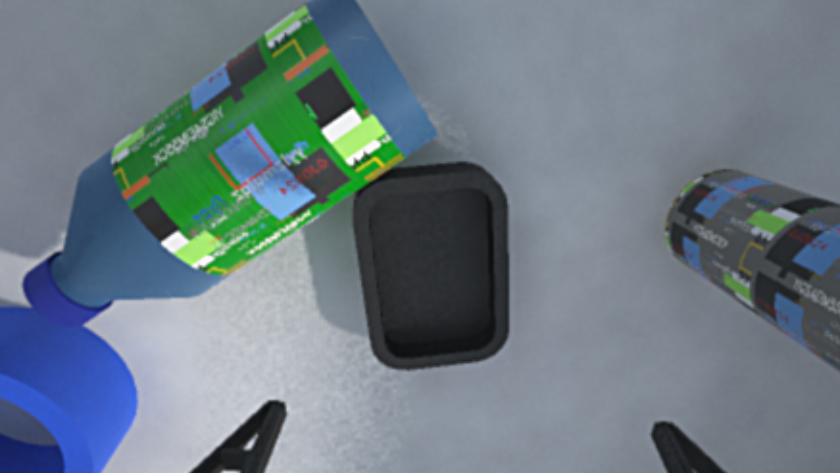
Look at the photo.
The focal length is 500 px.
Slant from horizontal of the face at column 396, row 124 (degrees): 31 deg
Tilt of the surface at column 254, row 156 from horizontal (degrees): 3 deg
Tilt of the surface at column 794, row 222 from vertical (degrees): 0 deg
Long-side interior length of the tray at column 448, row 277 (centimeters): 9 cm
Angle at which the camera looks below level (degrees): 70 deg
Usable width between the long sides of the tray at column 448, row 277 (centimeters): 6 cm
